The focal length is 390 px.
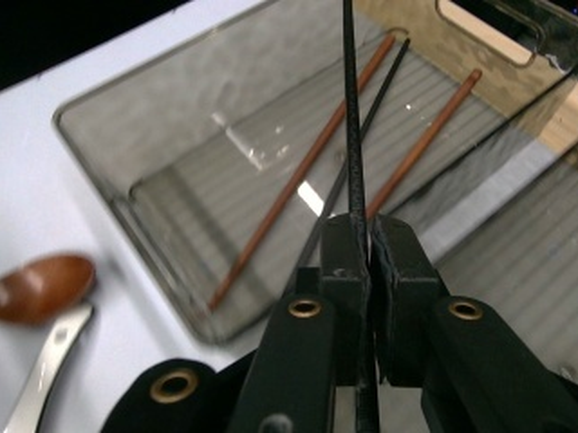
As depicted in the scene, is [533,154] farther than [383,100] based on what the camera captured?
No

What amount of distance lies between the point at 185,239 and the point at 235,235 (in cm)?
3.2

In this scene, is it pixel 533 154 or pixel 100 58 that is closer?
pixel 533 154

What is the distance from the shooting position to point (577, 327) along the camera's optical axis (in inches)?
7.85

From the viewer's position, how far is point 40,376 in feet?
0.695

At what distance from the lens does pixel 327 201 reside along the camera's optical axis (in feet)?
0.832

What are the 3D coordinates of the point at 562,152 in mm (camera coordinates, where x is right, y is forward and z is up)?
(184, 247, 43)

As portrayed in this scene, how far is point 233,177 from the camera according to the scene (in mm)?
270

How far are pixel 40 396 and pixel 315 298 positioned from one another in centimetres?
20.2

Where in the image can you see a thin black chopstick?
[353, 118]

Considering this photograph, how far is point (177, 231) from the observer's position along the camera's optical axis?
256 millimetres

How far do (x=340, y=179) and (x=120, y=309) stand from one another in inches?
6.12

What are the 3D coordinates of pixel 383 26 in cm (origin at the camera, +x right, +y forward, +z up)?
(7.8, 31.6, 15.7)

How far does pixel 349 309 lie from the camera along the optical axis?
7.4cm

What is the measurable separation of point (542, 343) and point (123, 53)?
14.63 inches

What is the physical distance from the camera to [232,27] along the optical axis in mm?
236

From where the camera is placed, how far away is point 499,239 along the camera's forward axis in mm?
228

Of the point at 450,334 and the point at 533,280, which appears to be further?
the point at 533,280
